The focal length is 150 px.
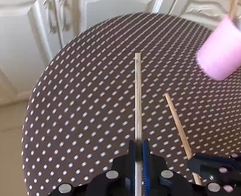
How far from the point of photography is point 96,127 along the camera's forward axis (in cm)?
18.4

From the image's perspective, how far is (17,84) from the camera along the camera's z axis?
67.5cm

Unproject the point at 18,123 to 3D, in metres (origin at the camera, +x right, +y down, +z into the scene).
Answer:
(-0.688, 0.159, 0.838)

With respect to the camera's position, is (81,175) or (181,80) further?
(181,80)

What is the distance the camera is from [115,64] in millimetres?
226

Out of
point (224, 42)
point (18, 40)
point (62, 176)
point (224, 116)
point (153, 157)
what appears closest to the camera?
point (153, 157)

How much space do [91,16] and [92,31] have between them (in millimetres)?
268

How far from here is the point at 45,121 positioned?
0.177 meters

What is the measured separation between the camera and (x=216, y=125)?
20.9cm

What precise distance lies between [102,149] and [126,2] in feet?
1.499

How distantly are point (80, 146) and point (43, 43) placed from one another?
19.44 inches

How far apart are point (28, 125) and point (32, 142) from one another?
2.3cm

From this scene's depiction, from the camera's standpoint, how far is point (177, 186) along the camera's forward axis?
2.45 inches

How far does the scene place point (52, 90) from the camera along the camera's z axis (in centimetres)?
19.5

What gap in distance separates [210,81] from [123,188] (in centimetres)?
25.4

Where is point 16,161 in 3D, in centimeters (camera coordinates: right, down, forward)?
(-69.1, 38.8, 75.1)

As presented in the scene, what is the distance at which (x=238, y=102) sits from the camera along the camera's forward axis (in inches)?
9.33

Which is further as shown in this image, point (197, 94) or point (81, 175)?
point (197, 94)

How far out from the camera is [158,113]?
20.4cm

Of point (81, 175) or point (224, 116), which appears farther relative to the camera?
point (224, 116)

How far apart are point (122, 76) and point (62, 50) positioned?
108 millimetres

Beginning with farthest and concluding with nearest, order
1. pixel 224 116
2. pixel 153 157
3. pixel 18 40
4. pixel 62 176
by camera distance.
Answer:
pixel 18 40
pixel 224 116
pixel 62 176
pixel 153 157

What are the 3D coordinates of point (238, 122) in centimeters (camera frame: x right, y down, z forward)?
(21.8, 4.3, 21.8)
